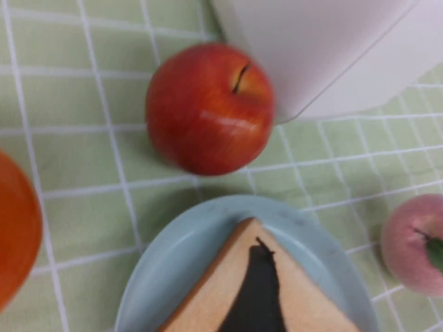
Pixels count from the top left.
Depth-wise, of the spot at (188, 175) and the apple at (209, 108), the nearer is the apple at (209, 108).
From where the picture was taken, the spot at (44, 112) is about 263 mm away.
The spot at (308, 84) appears at a camera distance of 261 mm.
The distance from the camera to the spot at (341, 199) exceeds that to the spot at (130, 215) by 114 mm.
Relative to the camera, the spot at (210, 193) sits at a depth of 302 mm.
The spot at (386, 171) sits 436 mm from the camera.
